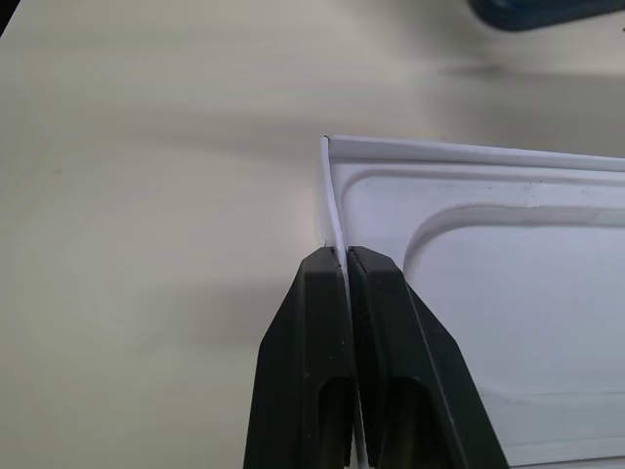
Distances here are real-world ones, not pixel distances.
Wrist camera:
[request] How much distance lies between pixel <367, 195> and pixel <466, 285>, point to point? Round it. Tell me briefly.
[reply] About 4 centimeters apart.
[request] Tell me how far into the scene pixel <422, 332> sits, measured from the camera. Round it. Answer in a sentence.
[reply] I'd estimate 6 centimeters.
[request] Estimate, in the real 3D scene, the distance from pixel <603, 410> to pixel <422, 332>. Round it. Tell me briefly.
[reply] Looks like 7 centimeters.
